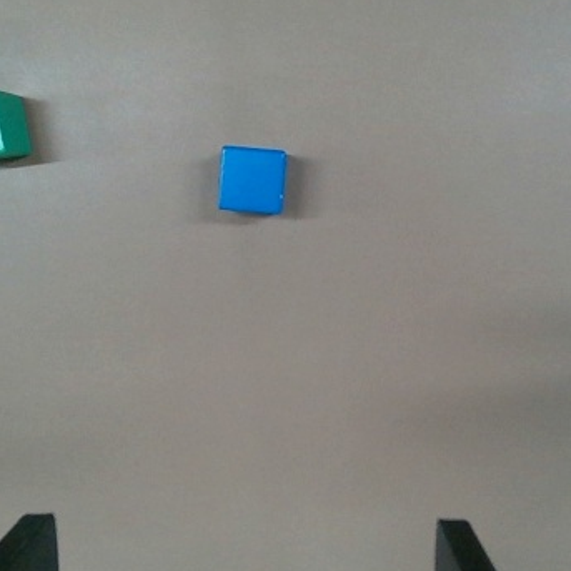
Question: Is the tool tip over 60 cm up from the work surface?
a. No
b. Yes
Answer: a

